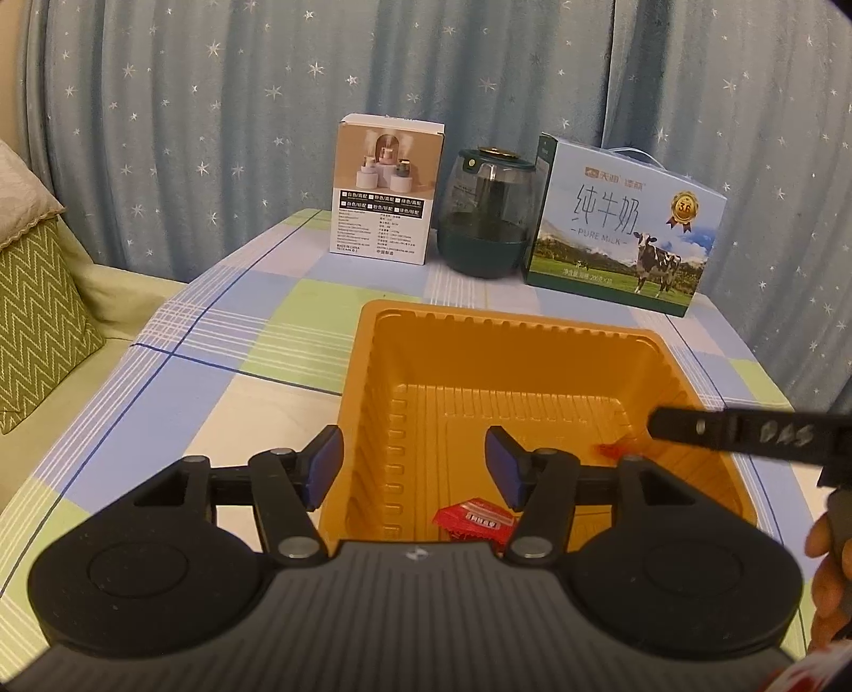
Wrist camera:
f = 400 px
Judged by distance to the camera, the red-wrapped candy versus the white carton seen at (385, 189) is closer.
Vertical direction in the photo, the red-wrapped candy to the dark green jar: up.
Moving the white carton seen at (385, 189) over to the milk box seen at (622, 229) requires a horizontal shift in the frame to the right.
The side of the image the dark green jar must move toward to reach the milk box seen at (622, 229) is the right.
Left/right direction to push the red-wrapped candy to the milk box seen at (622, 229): right.
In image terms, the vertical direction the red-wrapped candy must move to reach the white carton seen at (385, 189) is up.
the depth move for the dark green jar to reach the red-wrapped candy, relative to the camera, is closer
